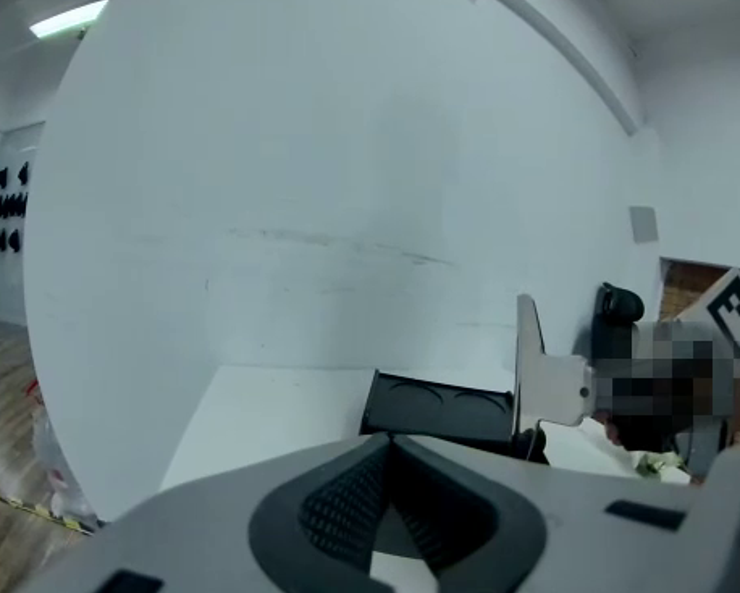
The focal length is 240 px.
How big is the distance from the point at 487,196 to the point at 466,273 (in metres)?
0.23

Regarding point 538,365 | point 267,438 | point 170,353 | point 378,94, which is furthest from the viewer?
point 378,94

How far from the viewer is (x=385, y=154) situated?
51.5 cm

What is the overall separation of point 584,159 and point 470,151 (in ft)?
2.12

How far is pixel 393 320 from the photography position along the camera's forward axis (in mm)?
581

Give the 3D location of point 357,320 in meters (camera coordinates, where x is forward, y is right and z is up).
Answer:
(0.555, -0.028, -0.055)

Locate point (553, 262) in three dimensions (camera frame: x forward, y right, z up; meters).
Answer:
(0.729, 0.644, 0.131)

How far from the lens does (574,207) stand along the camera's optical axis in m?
0.73

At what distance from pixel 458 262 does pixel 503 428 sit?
0.43m

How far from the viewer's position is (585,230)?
0.77 m

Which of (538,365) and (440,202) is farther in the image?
(440,202)

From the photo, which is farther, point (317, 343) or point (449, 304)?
point (449, 304)

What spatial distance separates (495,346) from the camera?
0.70m

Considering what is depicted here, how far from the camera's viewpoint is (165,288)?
426 mm

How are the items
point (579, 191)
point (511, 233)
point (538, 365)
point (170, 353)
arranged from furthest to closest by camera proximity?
point (579, 191), point (511, 233), point (170, 353), point (538, 365)

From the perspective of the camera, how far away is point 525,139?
0.62m

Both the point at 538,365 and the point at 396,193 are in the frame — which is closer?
the point at 538,365

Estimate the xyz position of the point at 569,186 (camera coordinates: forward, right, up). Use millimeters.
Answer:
(709, 732, 428)

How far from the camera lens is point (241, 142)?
1.407 feet

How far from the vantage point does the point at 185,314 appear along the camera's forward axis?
445 mm

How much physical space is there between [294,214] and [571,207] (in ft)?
3.11

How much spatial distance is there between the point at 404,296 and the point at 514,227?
41.3 cm

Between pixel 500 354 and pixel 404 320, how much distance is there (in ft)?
1.24
